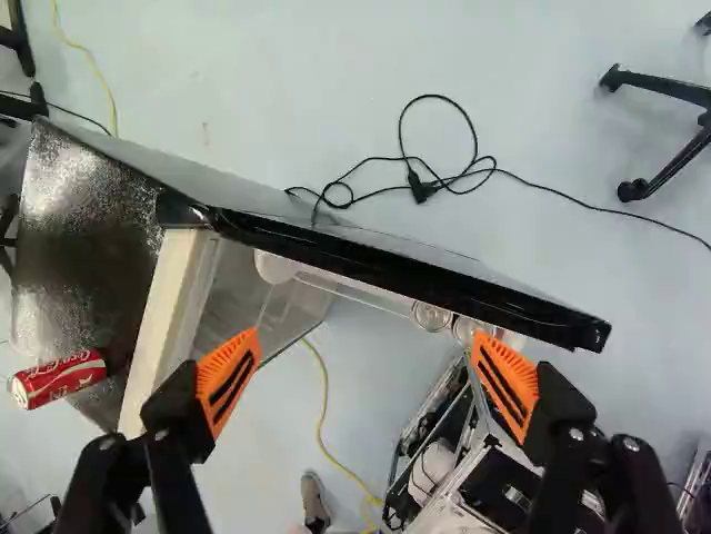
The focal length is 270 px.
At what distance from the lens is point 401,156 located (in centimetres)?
105.0

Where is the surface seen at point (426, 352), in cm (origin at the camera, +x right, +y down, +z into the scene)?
(25.3, 31.3, 112.2)

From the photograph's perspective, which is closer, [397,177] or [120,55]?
[397,177]

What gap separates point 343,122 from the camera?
1091 millimetres

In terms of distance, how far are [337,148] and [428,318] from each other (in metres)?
0.977

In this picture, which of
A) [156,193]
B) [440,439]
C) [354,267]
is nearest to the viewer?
[354,267]

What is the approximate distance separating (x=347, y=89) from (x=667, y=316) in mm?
1449

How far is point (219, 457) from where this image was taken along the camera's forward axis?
148.6 cm

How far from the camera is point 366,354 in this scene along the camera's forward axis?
1.193 metres

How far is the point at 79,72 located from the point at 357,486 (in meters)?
2.698

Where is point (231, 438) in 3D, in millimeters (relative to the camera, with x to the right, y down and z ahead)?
(-738, 882, 1446)

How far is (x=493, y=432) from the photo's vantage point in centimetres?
54.7

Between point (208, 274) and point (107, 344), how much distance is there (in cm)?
22.5

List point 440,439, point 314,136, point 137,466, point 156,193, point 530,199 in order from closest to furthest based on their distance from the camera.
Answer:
point 137,466 → point 156,193 → point 440,439 → point 530,199 → point 314,136

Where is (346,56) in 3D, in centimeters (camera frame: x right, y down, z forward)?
(-8.1, -89.1, 105.6)

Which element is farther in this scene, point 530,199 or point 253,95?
point 253,95

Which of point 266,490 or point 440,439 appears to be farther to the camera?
point 266,490

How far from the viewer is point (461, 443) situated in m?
0.630

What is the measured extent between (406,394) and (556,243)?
0.843m

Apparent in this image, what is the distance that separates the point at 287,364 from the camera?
4.269ft

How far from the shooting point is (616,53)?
32.95 inches

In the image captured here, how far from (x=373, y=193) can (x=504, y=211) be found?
1.664 ft

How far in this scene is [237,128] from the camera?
3.982ft
